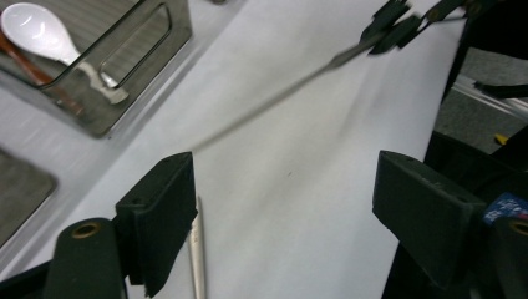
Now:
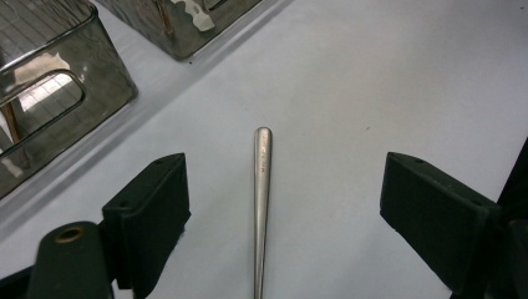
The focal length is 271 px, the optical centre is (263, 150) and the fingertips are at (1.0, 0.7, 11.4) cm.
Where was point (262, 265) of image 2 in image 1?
out of view
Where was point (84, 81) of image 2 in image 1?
out of view
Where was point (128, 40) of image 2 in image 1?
[38, 123]
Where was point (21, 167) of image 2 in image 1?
out of view
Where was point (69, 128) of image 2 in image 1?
out of view
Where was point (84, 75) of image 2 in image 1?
out of view
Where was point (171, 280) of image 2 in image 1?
out of view
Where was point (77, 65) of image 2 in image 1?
out of view
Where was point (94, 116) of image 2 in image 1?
[10, 220]
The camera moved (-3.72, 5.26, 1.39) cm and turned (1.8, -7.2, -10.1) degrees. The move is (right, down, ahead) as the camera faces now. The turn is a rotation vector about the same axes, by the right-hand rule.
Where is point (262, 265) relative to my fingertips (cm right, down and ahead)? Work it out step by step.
Same point in image 1: out of view, so can't triangulate
Depth by eye ≈ 17.5 cm
Right of the camera = (x - centre x) × depth / focal length = (262 - 263) × 17.5 / 271 = -0.1 cm
Down from the camera = (y - centre y) × depth / focal length = (265 - 150) × 17.5 / 271 = 7.4 cm
From the fingertips = (right, down, depth) - fingertips = (-0.1, 7.4, 17.5) - (1.0, 0.7, 11.4) = (-1.1, 6.7, 6.1) cm
Is that point where the fingertips would close? no
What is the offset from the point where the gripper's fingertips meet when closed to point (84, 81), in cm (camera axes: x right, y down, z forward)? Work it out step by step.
Same point in image 1: out of view, so can't triangulate
Depth by eye ≈ 17.2 cm
Right of the camera = (x - centre x) × depth / focal length = (84 - 263) × 17.2 / 271 = -11.4 cm
Down from the camera = (y - centre y) × depth / focal length = (81 - 150) × 17.2 / 271 = -4.4 cm
From the fingertips = (right, down, depth) - fingertips = (-11.4, -4.4, 17.2) - (1.0, 0.7, 11.4) = (-12.4, -5.1, 5.8) cm
Is that point where the fingertips would close? no
